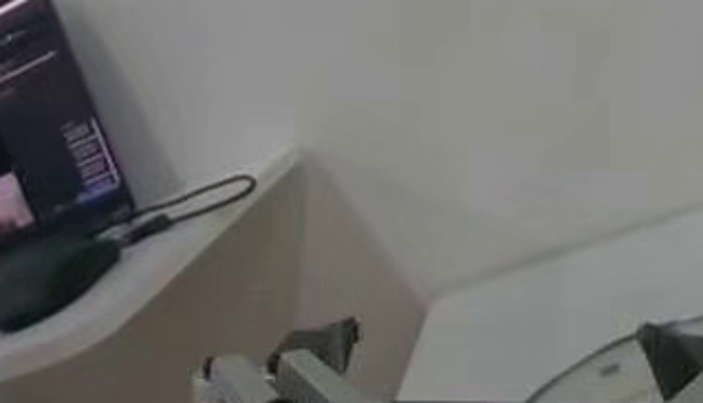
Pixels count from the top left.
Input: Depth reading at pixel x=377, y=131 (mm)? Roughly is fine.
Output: 718 mm
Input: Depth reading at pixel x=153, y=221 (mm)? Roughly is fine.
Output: 640 mm
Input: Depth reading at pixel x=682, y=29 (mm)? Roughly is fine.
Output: 590 mm
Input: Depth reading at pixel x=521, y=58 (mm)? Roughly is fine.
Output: 646 mm
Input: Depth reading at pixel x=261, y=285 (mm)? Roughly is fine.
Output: 818 mm
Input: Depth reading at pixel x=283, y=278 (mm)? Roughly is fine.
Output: 808 mm
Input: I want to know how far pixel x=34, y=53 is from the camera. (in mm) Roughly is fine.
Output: 780 mm
